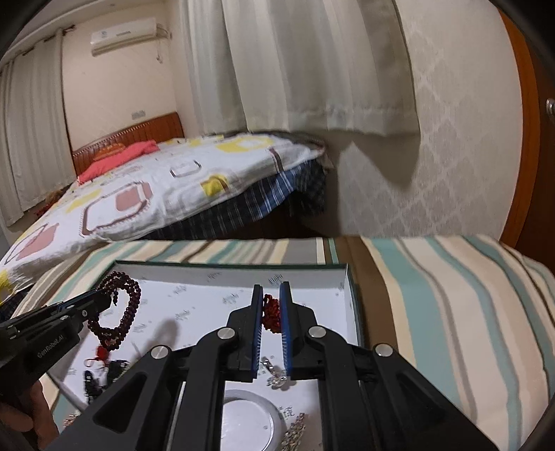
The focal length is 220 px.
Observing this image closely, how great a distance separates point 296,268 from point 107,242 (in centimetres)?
52.9

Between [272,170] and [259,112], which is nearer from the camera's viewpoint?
[272,170]

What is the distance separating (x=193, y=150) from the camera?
999 millimetres

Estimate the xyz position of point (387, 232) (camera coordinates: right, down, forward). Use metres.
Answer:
(0.420, 0.021, 0.749)

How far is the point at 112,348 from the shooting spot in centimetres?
12.0

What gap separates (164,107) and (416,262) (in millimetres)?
2843

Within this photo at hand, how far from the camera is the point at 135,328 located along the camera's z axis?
19.3 cm

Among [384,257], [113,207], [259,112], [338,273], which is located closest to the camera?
[338,273]

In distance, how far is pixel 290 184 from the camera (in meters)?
0.682

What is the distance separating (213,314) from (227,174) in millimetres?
520

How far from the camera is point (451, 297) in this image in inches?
6.80

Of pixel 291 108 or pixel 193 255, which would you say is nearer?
pixel 193 255

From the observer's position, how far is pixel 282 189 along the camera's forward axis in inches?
27.86

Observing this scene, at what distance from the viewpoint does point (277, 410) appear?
0.118 m

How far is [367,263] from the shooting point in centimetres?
25.4

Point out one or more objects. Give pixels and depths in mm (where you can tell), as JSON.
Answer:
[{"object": "round silver lid", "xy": [246, 416], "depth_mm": 116}, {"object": "silver chain", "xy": [276, 376]}]

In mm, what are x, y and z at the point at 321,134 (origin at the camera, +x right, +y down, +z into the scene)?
(178, -366, 802)

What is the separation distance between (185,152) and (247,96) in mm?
425
